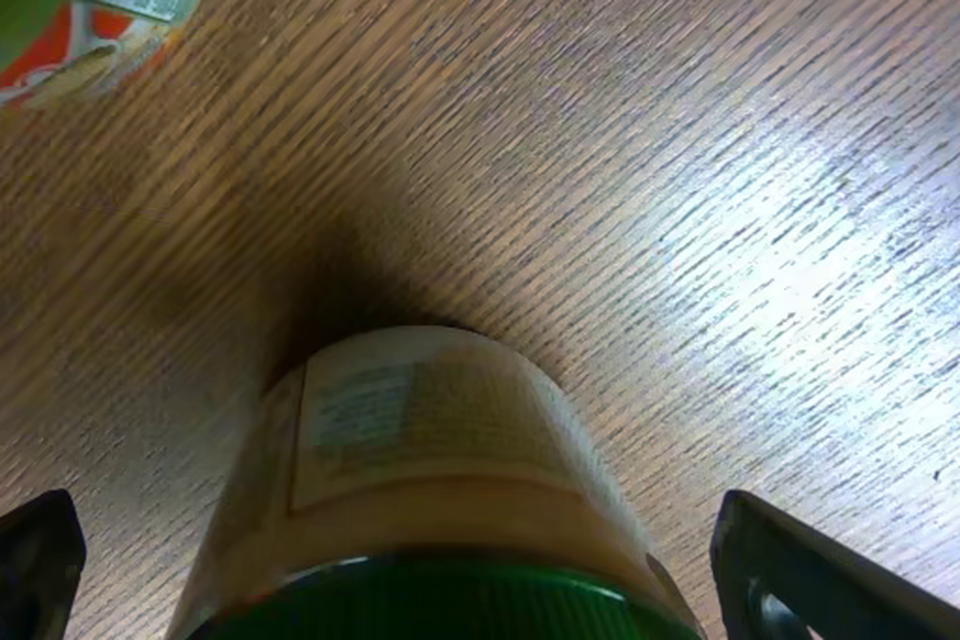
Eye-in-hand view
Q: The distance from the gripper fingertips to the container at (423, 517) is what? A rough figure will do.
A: 0.03 metres
